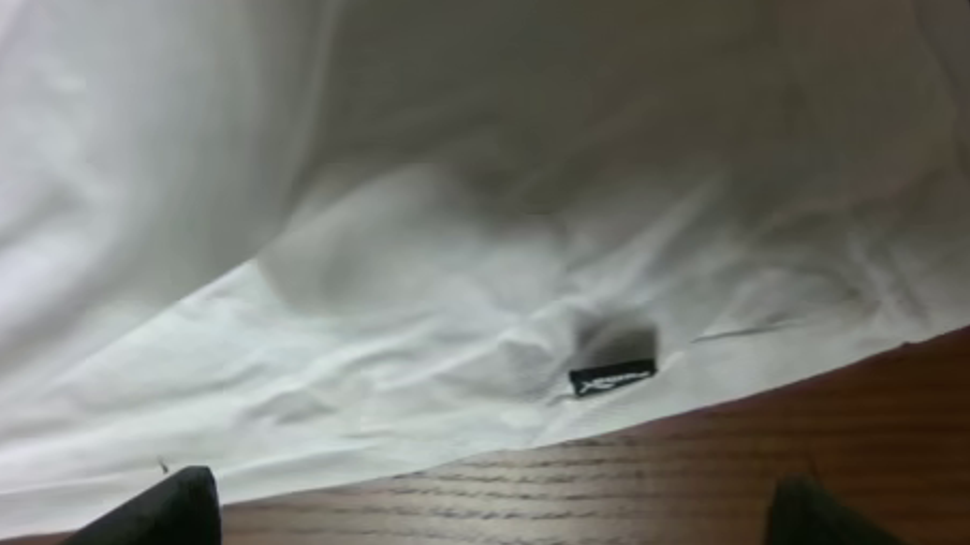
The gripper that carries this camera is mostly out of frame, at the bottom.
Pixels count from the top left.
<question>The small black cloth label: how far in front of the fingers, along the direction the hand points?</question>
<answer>54 millimeters</answer>
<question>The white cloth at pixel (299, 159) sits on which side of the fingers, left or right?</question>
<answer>left</answer>
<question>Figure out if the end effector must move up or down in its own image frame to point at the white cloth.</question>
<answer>up</answer>
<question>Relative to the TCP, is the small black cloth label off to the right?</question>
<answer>yes</answer>
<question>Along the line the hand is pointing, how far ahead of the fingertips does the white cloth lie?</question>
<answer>63 millimeters</answer>
